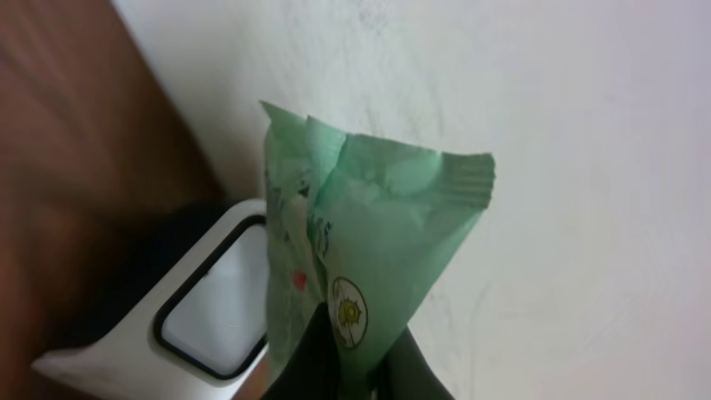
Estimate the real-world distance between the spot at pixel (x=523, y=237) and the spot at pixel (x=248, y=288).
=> In the real scene, the spot at pixel (x=523, y=237) and the spot at pixel (x=248, y=288) are separated by 6.4 in, point to point.
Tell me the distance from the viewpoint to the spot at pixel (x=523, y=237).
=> The camera sees the spot at pixel (x=523, y=237) at a depth of 8.4 in.
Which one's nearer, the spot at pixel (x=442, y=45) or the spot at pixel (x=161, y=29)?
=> The spot at pixel (x=442, y=45) and the spot at pixel (x=161, y=29) differ in depth, and the closer of them is the spot at pixel (x=442, y=45).
